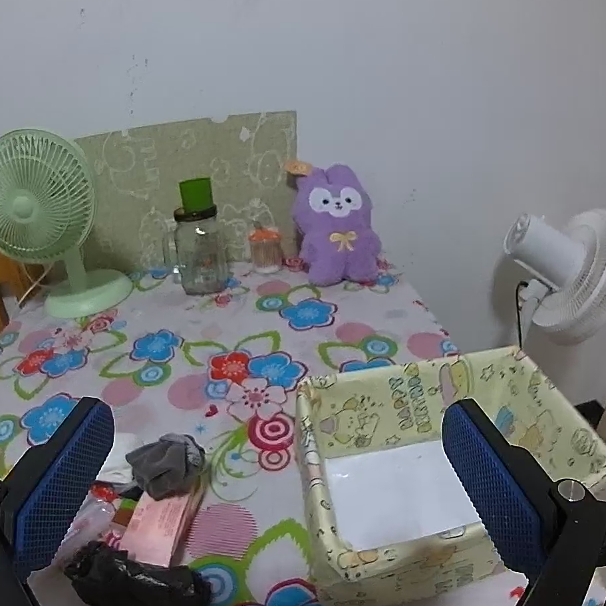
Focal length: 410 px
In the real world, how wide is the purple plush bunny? about 12.0cm
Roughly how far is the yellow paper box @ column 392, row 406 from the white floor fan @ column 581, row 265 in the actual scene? about 60.5cm
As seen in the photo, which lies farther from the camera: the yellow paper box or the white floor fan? the white floor fan
